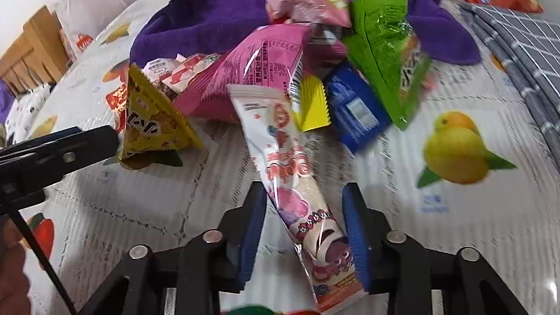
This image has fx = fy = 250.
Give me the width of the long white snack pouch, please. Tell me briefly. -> Close to 2.1 cm.
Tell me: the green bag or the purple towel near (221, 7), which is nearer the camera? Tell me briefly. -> It looks like the green bag is nearer.
